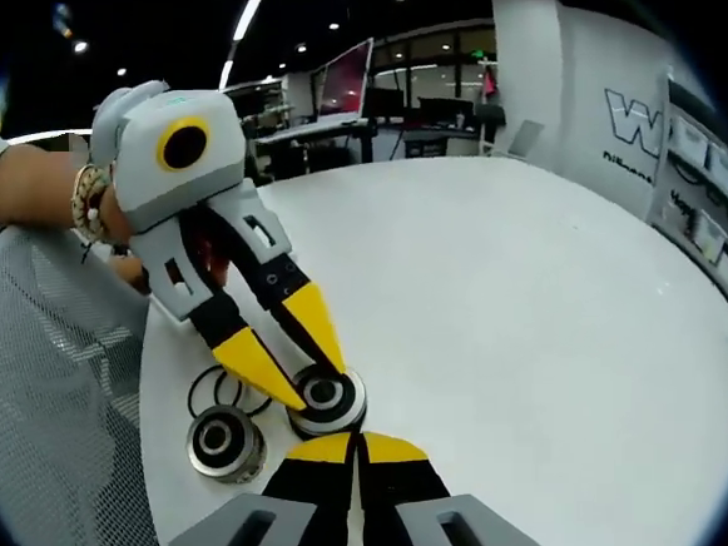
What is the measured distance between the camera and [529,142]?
163.2cm

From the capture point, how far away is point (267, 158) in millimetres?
3485

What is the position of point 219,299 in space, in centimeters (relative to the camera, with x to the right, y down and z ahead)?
(-7.0, 1.2, 11.4)

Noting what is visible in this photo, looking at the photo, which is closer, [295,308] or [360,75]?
[295,308]

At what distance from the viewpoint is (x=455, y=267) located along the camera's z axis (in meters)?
0.244

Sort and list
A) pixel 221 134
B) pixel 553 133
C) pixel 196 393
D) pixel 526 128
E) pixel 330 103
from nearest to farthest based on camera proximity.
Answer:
1. pixel 221 134
2. pixel 196 393
3. pixel 330 103
4. pixel 553 133
5. pixel 526 128

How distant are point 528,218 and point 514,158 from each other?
1948 mm

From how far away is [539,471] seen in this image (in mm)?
87

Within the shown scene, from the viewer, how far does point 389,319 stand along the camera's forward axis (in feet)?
0.621

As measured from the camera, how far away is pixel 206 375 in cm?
14.9

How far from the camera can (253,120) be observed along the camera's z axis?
308.7cm

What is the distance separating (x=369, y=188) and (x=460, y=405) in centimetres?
40.2

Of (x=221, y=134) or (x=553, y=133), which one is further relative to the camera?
(x=553, y=133)

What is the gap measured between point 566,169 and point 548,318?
2062 millimetres

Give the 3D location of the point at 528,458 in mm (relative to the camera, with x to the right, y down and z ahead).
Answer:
(90, 96, 95)

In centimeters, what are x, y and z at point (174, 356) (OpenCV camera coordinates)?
(-14.8, 6.1, 16.1)

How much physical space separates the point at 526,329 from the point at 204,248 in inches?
9.59

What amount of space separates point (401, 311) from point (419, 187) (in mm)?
330

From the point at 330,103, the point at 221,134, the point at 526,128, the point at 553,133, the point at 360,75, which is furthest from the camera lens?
the point at 526,128

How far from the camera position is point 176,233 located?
0.117 meters

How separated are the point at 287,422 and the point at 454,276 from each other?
0.598 ft

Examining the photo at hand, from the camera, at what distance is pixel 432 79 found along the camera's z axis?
2.973m
